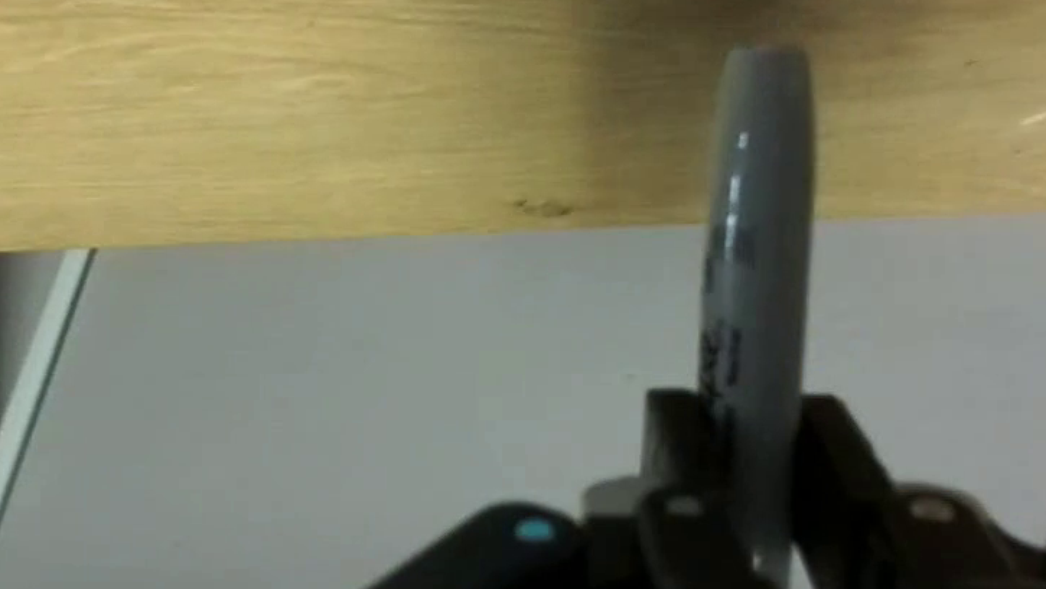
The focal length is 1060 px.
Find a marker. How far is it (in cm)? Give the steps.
Location: (761, 205)
Edge pixels: (702, 314), (806, 320)
Size in the image = sqrt((806 - 702)^2 + (320 - 314)^2) = 104 px
True size: about 1.5 cm
Distance from the camera = focal length * true size / size in the image = 1060 * 1.5 / 104 = 15.3 cm
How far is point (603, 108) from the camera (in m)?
0.397
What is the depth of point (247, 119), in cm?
40.8
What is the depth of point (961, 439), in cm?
67.4
